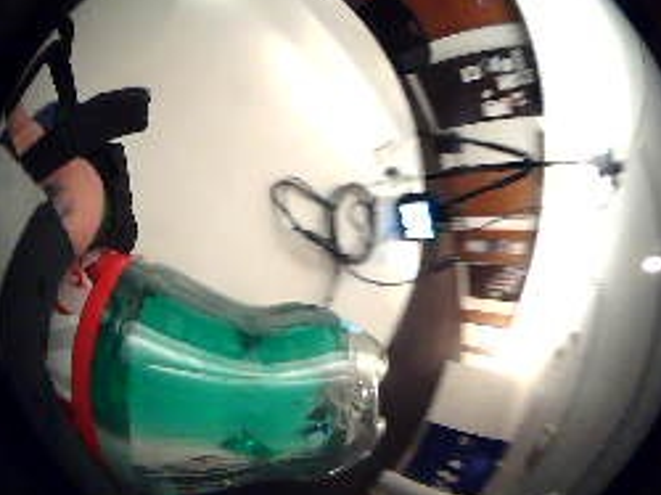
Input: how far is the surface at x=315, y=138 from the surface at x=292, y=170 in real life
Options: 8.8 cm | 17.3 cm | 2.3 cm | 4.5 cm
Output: 8.8 cm
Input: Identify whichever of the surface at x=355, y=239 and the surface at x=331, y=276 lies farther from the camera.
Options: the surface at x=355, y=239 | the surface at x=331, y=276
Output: the surface at x=355, y=239
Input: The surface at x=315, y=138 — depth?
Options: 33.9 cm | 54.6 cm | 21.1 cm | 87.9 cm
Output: 33.9 cm
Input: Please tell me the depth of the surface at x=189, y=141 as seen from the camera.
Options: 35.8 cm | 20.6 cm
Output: 20.6 cm
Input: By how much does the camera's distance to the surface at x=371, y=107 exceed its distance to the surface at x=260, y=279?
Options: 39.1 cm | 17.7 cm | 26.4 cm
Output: 17.7 cm
